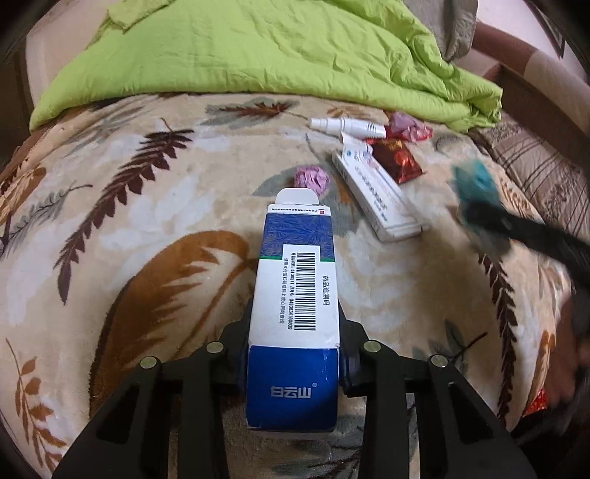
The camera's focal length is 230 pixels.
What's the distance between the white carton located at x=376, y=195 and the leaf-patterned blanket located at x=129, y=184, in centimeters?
22.5

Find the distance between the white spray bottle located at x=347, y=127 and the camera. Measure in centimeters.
24.7

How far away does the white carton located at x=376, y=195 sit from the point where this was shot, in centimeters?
18.7

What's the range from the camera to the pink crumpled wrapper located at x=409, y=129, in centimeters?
26.0

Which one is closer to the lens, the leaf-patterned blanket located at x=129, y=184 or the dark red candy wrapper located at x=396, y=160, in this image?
leaf-patterned blanket

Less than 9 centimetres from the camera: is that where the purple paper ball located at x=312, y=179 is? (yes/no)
No

